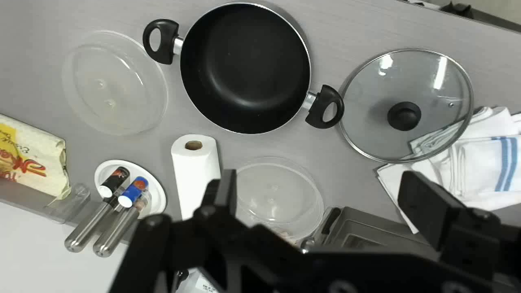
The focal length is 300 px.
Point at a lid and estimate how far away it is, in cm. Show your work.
Location: (408, 94)
Endpoints: (401, 162), (413, 48)
Span in pixels = √((413 − 401)² + (162 − 48)²) = 115 px
Real span ≈ 25.1 cm
Depth = focal length × real span ÷ span in pixels = 300 × 25.1 ÷ 115 = 65.5 cm
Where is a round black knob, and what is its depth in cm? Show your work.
Location: (404, 114)
Endpoints: (404, 101), (404, 130)
Span in pixels = 130 − 101 = 29 px
Real span ≈ 5.6 cm
Depth = focal length × real span ÷ span in pixels = 300 × 5.6 ÷ 29 = 57.9 cm
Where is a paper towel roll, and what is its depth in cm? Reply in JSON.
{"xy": [194, 147], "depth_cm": 74.7}
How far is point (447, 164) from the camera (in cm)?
62.8
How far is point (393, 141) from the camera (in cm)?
66.6
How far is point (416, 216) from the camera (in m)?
0.14
